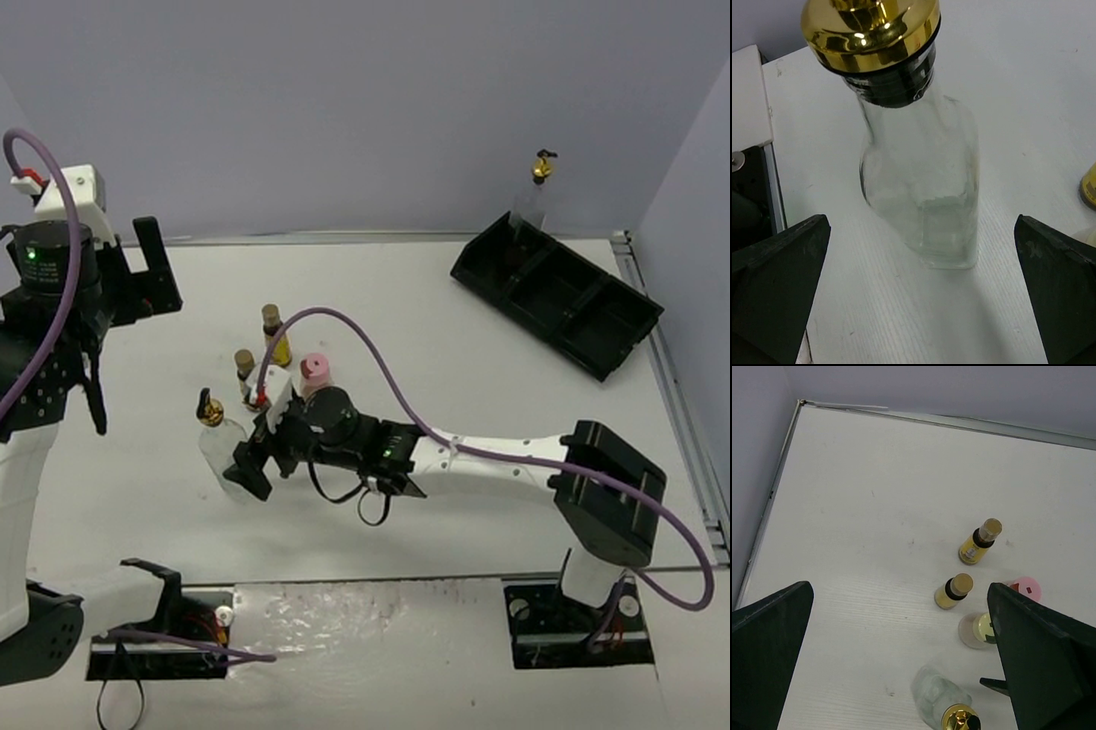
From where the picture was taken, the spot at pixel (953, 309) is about 27.9 cm away.
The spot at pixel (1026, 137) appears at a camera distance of 33.3 cm.
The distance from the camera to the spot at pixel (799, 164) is 37.0 cm.
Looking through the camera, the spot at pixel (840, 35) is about 6.8 cm away.
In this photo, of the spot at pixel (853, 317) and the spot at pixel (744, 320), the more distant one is the spot at pixel (853, 317).
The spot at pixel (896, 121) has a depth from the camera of 10.1 cm.
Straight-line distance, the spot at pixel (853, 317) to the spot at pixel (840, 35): 27.6 cm.
